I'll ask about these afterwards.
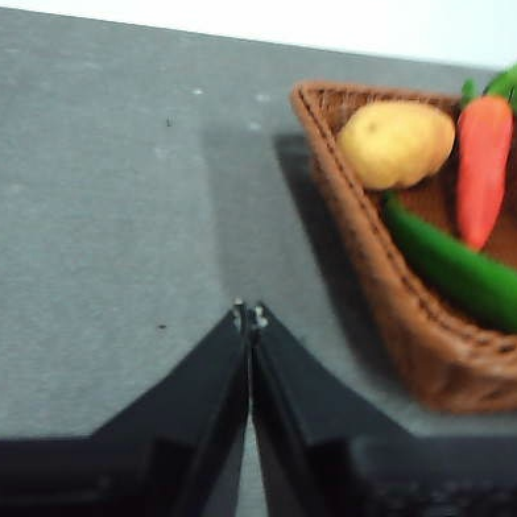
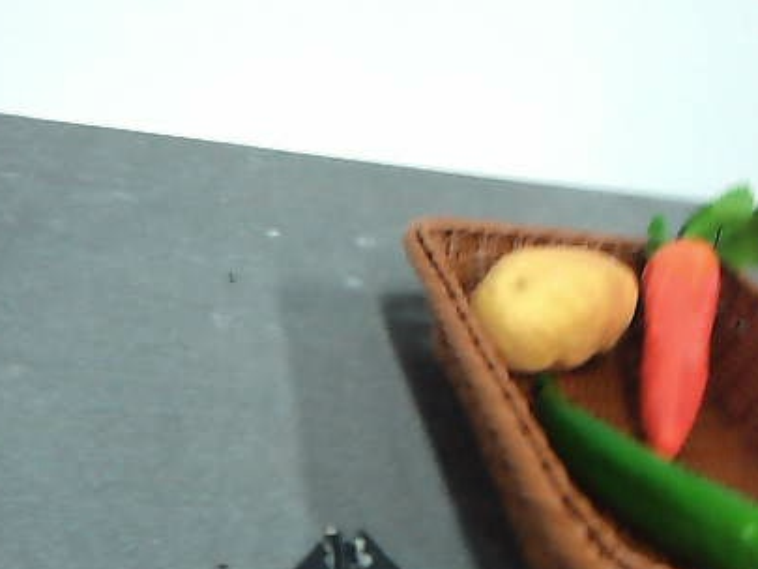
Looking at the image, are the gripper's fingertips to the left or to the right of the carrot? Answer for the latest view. left
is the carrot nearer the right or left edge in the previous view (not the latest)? right
